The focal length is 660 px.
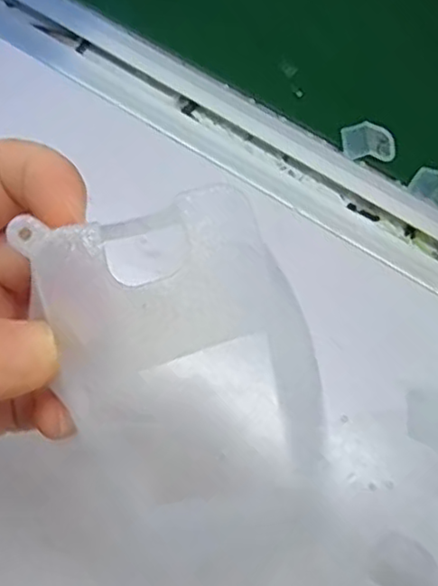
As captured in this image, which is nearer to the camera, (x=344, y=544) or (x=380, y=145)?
(x=344, y=544)

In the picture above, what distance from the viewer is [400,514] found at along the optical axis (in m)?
0.277

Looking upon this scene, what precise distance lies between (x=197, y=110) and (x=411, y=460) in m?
0.196

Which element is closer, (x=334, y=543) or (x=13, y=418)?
(x=13, y=418)

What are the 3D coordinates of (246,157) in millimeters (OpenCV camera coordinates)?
(13, -68, 331)

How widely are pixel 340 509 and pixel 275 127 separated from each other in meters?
0.186

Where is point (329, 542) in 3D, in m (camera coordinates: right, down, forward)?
(0.044, 0.100, 0.274)

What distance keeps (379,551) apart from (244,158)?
0.186 m

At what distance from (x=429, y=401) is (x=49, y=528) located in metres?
0.167

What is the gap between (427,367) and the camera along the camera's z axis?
296 millimetres

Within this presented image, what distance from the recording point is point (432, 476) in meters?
0.283

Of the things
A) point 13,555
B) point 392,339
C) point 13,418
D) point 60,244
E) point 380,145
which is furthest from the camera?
point 380,145

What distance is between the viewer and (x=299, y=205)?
31.8 centimetres

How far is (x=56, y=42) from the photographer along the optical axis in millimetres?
349

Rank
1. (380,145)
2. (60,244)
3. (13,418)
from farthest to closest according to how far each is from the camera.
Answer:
1. (380,145)
2. (13,418)
3. (60,244)

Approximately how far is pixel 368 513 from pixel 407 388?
0.055m

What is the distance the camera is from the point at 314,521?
276mm

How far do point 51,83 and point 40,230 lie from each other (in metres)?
0.226

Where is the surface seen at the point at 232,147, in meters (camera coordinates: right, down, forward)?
(0.007, -0.073, 0.333)

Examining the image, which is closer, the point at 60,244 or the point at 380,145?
the point at 60,244

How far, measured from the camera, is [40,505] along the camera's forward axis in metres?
0.268

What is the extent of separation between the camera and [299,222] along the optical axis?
1.018ft

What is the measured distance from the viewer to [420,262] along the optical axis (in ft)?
1.042
